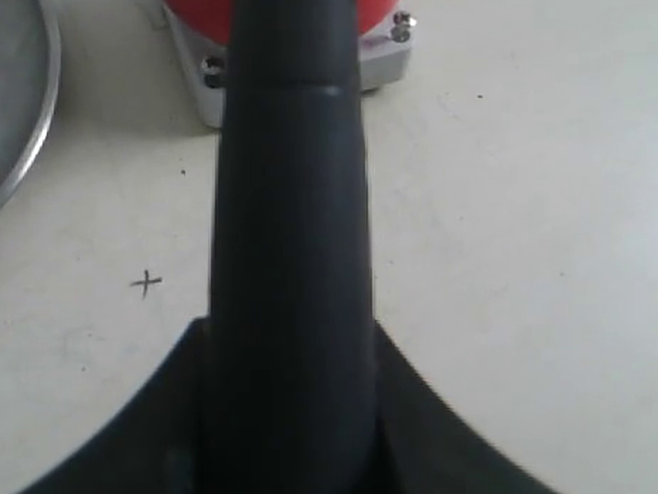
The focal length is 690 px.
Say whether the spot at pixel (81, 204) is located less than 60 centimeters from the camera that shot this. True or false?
true
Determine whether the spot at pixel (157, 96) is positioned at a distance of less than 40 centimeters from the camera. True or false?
true
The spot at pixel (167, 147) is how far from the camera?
25.0 centimeters
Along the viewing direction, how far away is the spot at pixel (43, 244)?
22.9 centimeters
